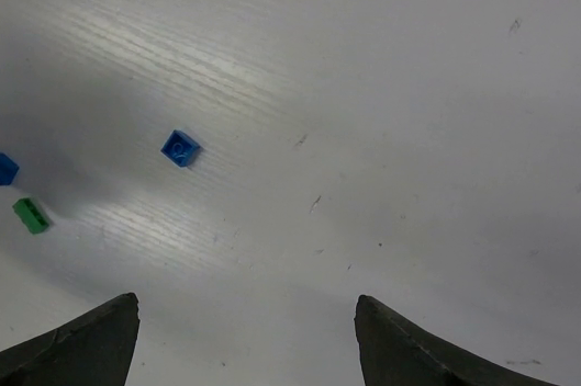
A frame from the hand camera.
Input: Sliding the small green brick located at x=25, y=208 straight sideways out of the frame, which way is the shorter trip, left or right?
Output: left
Input: Suppose a fan blew on the small blue brick located at x=181, y=148 from the side that faces away from the centre of the picture. Which way would it get pushed, right or left?
Output: right
Input: With y measured upward from the image's bottom edge, is the y of the small green brick located at x=25, y=208 greater than the y of the small blue brick located at x=181, y=148?
Output: no
Input: Suppose a hand passes sideways just in front of the lens, blocking the small blue brick located at x=181, y=148 later than the small green brick located at x=25, y=208. From which side, left or right, did it enter?
Output: left
